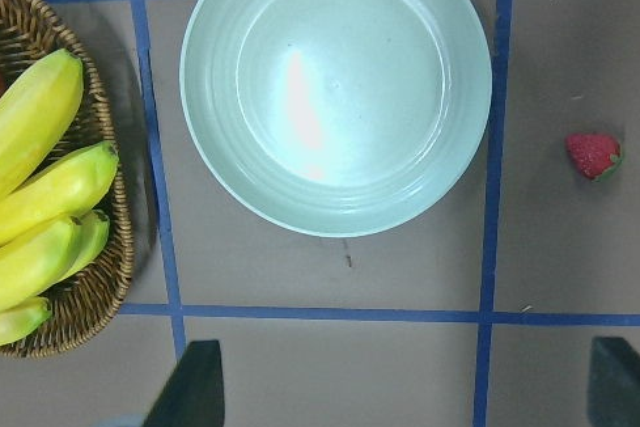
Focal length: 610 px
> Left or right in the image: which way should the plate at pixel column 334, row 60 be moved to line up with the gripper?
Right
> Should the robot move its gripper left or right to get away from the red strawberry at pixel column 593, row 152?
Left
> in the photo, does the plate at pixel column 334, row 60 have to go down or up to get to the red strawberry at pixel column 593, row 152?
Down
> Suppose the gripper extends 30 centimeters forward. Do the fingertips end up short of the point level with the red strawberry at pixel column 593, row 152?
No
